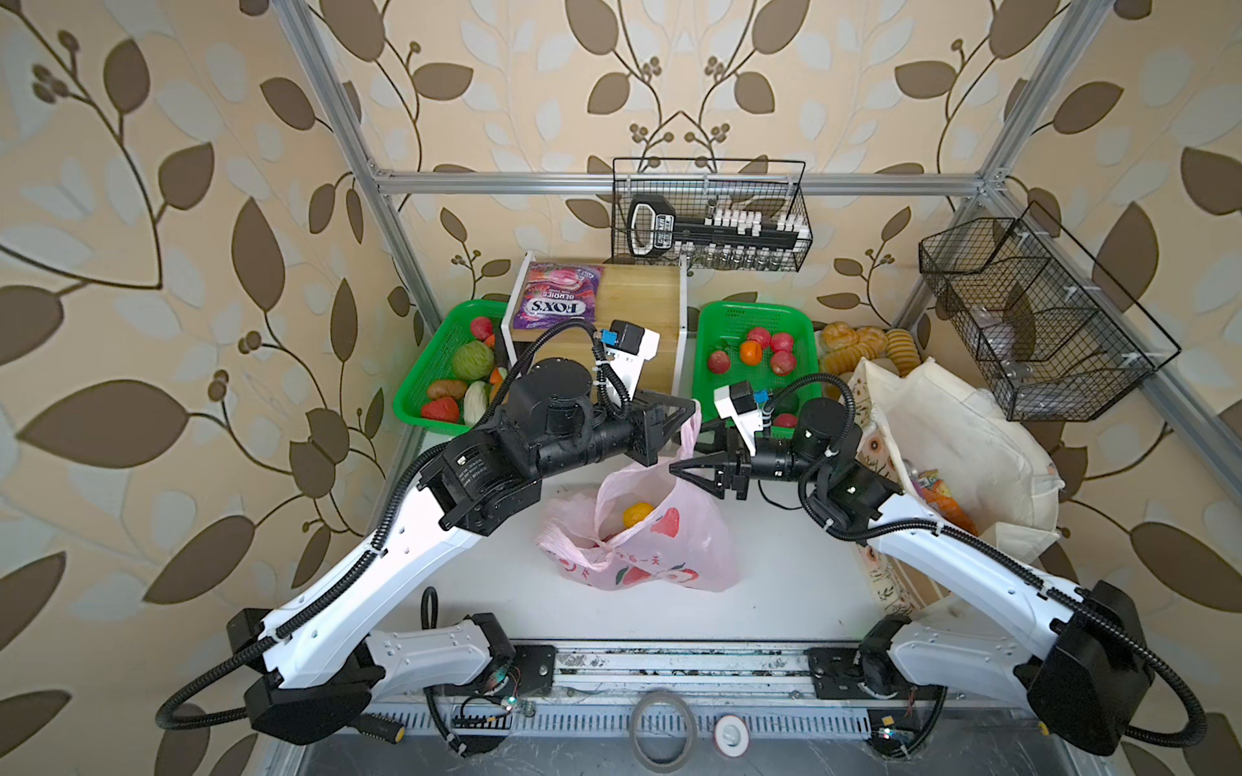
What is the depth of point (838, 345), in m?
1.155
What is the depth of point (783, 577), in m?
0.850
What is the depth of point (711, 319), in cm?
114.4
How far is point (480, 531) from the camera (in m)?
0.425
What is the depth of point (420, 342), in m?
1.186
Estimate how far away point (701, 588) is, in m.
0.791
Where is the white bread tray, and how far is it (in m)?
(842, 344), 1.150 m
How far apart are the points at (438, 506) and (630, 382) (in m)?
0.213
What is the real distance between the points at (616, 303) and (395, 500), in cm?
50.5
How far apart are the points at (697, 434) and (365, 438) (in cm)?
70.1
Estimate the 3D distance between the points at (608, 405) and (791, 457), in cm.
26.3
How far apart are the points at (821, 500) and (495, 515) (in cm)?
37.7
